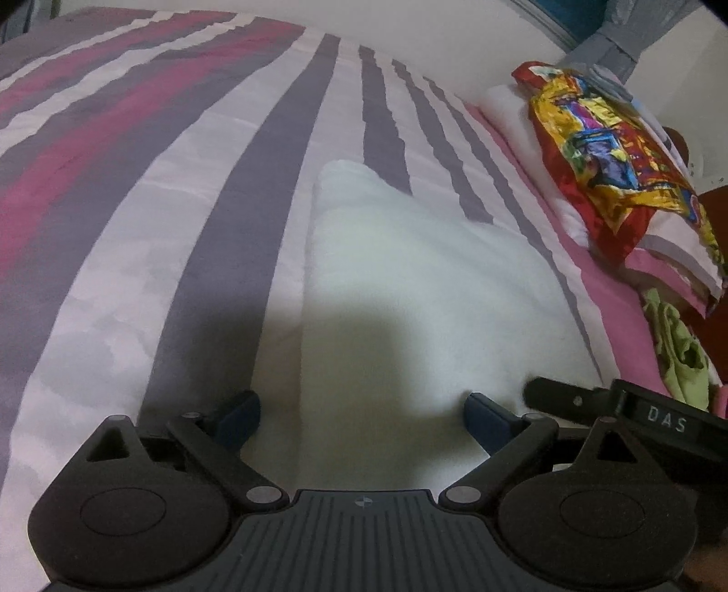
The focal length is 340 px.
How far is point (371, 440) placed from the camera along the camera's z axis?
5.16 inches

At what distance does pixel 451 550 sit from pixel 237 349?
0.119 meters

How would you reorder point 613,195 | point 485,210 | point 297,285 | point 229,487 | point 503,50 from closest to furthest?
point 229,487
point 297,285
point 485,210
point 613,195
point 503,50

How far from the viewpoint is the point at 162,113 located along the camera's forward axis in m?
0.215

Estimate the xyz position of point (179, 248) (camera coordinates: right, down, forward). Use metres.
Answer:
(-0.092, -0.033, 0.149)

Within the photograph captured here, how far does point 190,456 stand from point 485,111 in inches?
38.85

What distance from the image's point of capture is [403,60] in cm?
77.1

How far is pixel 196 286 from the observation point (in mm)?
144

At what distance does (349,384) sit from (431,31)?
1.015m

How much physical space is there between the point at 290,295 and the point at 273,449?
2.99 inches

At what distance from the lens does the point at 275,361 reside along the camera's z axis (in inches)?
5.67

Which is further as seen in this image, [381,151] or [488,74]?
[488,74]

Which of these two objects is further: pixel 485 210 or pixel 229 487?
pixel 485 210

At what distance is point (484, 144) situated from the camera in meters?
0.563

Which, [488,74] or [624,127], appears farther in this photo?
[488,74]

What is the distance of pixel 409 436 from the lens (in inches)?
5.37

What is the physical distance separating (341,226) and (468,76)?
95.8 cm

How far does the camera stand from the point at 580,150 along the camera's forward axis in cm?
44.9

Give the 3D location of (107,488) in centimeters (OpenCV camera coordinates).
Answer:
(-5.4, 3.6, 4.9)

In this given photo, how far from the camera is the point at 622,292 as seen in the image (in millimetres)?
484

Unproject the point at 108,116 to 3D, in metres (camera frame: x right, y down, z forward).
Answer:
(-0.215, -0.167, 0.187)

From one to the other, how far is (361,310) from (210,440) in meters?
0.096

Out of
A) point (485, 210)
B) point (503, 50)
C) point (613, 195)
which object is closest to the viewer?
point (485, 210)
